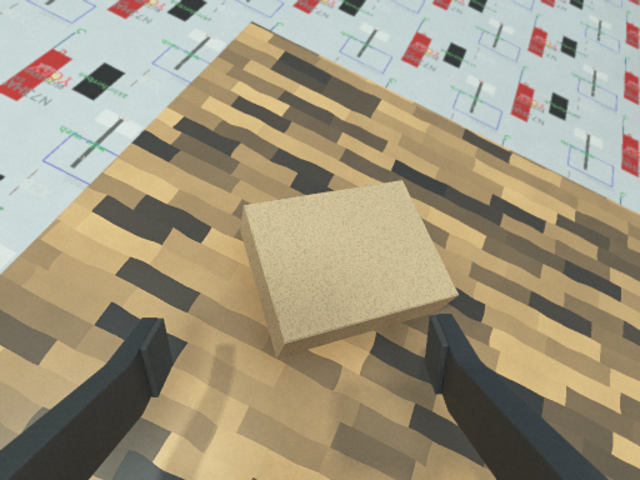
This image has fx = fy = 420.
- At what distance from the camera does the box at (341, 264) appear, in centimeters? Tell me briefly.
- Relative to the camera, the box at (341, 264) sits at a depth of 23 centimeters.
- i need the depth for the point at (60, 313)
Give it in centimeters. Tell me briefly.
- From the lens, the point at (60, 313) is about 22 centimeters away.
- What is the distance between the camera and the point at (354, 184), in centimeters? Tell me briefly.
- The point at (354, 184) appears at a camera distance of 30 centimeters.
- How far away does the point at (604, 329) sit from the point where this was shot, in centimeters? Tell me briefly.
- Measured from the camera, the point at (604, 329) is 29 centimeters away.
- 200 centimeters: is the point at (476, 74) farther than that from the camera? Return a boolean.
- False
